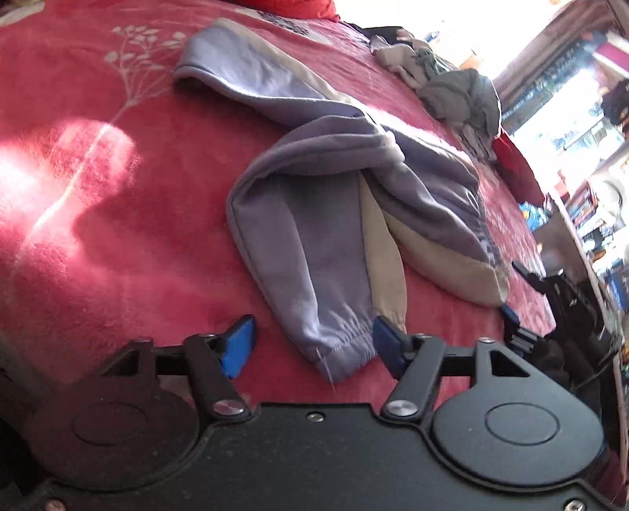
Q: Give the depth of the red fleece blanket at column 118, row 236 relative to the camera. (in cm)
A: 12.6 centimeters, roughly.
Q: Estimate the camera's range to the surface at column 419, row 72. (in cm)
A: That's 65.0 centimeters.
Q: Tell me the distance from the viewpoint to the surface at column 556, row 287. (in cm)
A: About 25.3 centimeters from the camera.
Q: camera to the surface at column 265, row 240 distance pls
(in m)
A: The camera is 0.166 meters from the surface at column 265, row 240.
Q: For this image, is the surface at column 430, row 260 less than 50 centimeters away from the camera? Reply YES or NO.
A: YES
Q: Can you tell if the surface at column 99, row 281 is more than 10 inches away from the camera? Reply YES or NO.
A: NO
